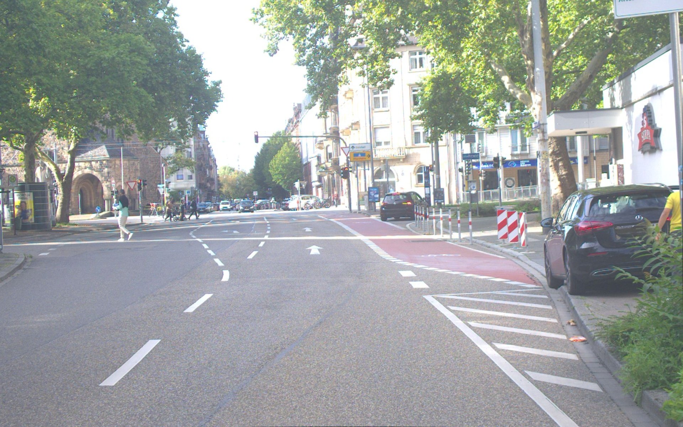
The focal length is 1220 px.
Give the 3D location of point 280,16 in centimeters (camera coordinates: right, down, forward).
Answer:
(-224, -726, 4626)

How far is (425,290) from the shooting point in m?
18.7

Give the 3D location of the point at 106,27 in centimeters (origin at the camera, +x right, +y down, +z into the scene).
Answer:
(-1165, -904, 6117)

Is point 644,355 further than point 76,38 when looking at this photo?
No

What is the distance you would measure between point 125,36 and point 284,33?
16792 millimetres

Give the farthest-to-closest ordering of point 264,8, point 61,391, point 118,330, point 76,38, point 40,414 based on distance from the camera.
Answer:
point 76,38 > point 264,8 > point 118,330 > point 61,391 > point 40,414

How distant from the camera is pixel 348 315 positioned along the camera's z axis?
588 inches

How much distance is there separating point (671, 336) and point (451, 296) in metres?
8.68

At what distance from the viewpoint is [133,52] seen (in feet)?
197

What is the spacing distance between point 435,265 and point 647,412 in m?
16.3

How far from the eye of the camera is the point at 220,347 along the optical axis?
39.1ft

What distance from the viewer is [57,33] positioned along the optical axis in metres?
55.4

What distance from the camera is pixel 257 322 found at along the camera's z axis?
14.4 metres

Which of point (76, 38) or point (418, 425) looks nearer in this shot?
point (418, 425)

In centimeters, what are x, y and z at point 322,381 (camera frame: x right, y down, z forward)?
(-14, 138, 984)

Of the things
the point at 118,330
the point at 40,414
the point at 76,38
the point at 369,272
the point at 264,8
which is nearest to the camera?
the point at 40,414

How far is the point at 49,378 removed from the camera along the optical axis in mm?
10213

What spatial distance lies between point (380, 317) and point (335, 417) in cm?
647

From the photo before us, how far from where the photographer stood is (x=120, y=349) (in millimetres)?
11998

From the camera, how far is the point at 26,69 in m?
57.9

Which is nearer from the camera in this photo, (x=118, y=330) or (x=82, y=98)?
(x=118, y=330)

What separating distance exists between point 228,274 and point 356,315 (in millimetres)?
8525

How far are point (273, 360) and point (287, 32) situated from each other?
3687 cm
